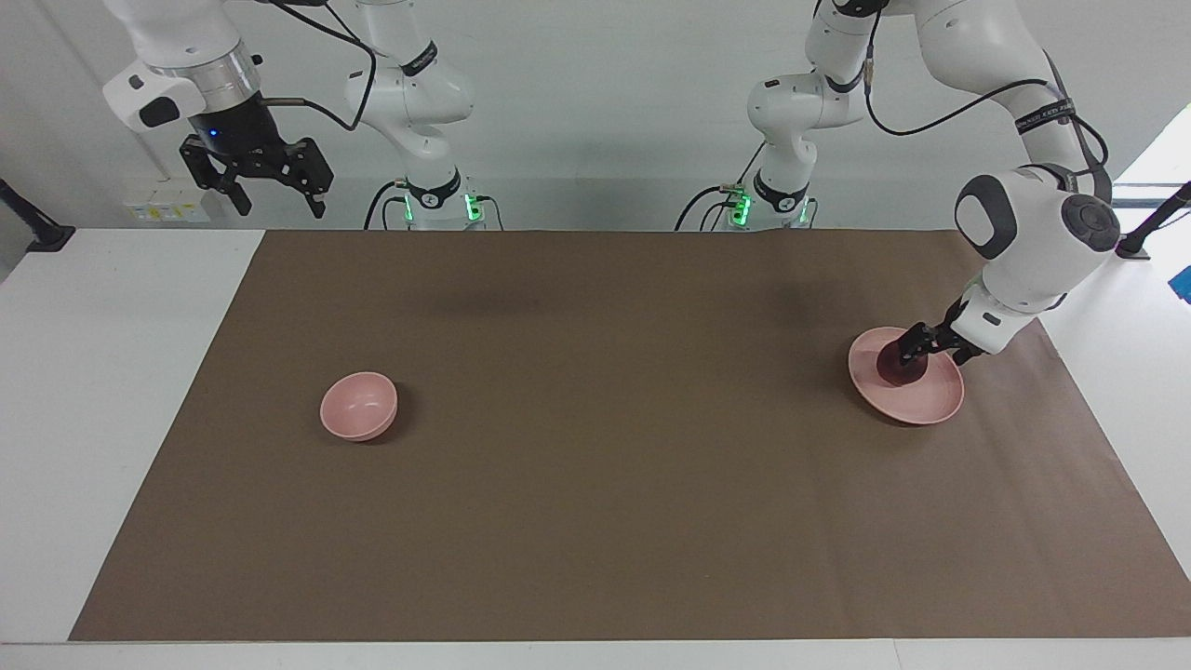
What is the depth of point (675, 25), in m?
1.520
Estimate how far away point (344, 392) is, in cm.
96.0
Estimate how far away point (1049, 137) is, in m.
0.744
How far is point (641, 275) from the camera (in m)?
1.169
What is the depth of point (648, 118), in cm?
174.8
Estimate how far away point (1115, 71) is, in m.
1.648
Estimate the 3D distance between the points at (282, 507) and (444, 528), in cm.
25.5
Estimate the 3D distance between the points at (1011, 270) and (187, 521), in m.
1.190
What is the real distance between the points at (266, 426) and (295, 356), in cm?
14.3
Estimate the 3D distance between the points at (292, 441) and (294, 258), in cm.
43.3
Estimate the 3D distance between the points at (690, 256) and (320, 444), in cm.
78.7
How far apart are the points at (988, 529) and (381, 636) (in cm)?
90.3
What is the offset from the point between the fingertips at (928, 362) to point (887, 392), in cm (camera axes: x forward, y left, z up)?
7.9, 2.6, -5.6
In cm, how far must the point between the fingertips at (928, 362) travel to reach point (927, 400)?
10.6
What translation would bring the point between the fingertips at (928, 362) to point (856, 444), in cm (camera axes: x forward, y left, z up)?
2.2, 10.6, -13.7
